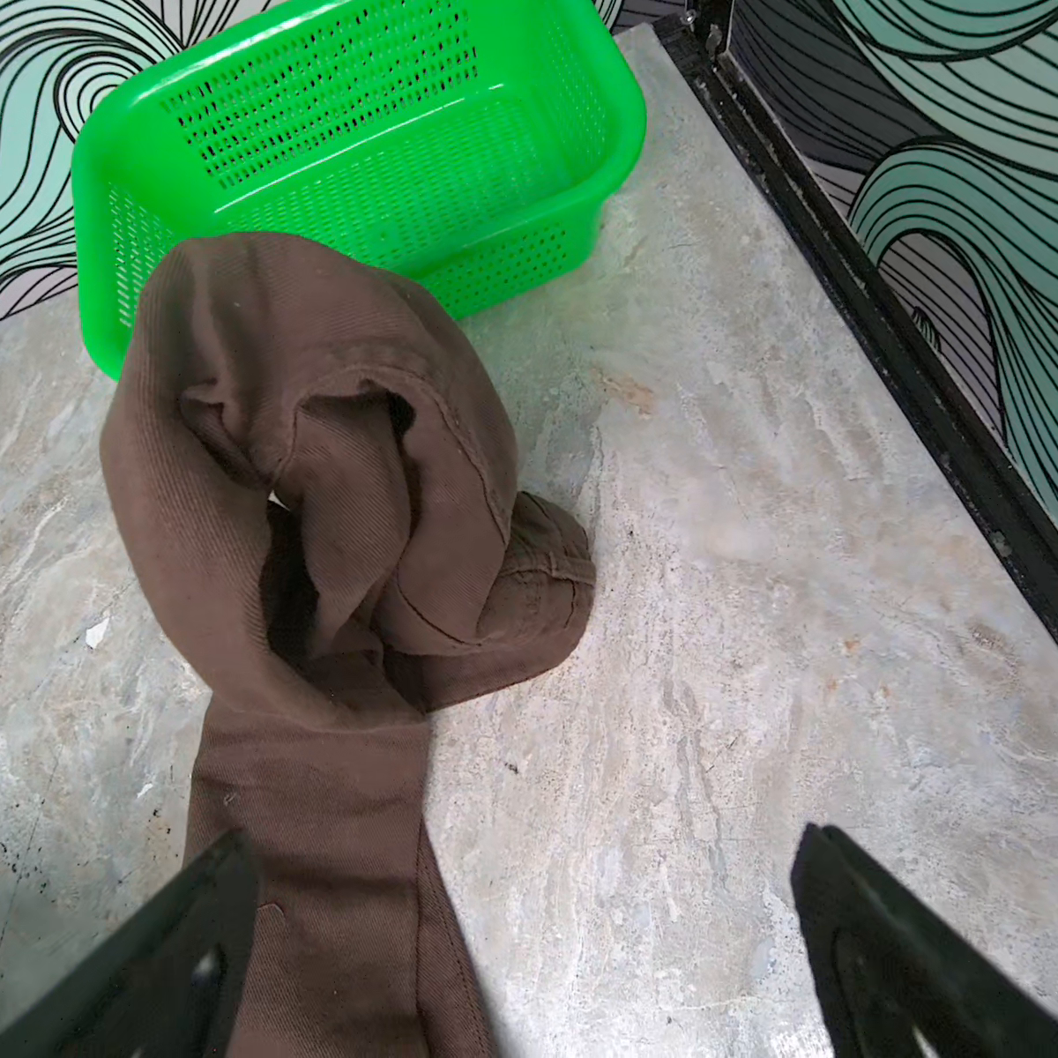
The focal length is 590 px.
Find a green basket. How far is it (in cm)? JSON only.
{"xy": [427, 134], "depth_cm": 50.1}
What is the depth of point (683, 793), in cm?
32.9
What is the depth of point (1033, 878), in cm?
29.1
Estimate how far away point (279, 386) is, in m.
0.20
